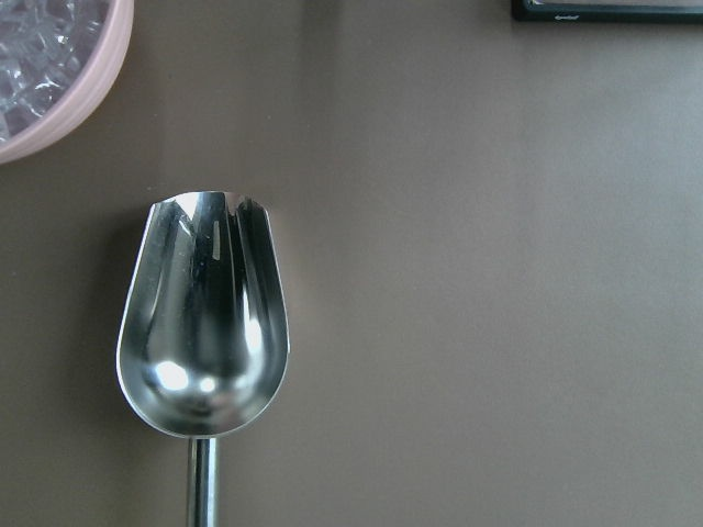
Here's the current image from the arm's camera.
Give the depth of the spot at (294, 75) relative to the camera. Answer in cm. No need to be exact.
33
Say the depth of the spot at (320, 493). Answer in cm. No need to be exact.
34
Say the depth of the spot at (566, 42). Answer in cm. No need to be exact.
35
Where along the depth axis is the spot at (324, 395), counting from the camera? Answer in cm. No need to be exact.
34
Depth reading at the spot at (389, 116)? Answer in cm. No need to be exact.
34
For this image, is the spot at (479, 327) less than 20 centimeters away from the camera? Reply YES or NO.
NO
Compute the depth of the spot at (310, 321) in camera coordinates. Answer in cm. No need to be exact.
34
